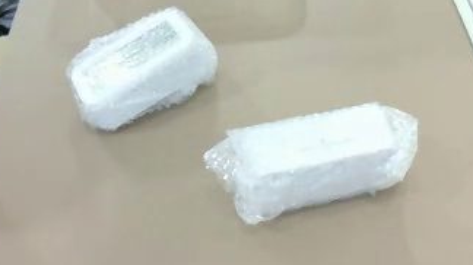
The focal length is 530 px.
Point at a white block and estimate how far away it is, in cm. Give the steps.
Pixel: (320, 157)
Edges: (225, 181), (417, 131)
Span in the image = √((417 − 225)² + (181 − 131)²) = 198 px
Real span ≈ 17.0 cm
Depth = focal length × real span / span in the image = 530 × 17.0 / 198 = 45.5 cm
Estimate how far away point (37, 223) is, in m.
0.528
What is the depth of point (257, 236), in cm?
48.7
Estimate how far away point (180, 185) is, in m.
0.527
